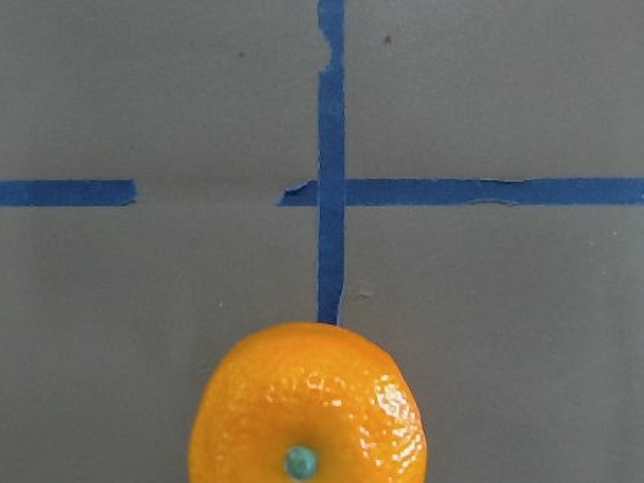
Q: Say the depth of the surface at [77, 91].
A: 24.5 cm
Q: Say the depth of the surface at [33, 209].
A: 24.5 cm
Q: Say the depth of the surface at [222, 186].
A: 24.4 cm
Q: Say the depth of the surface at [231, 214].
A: 24.4 cm
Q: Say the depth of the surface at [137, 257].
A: 24.4 cm
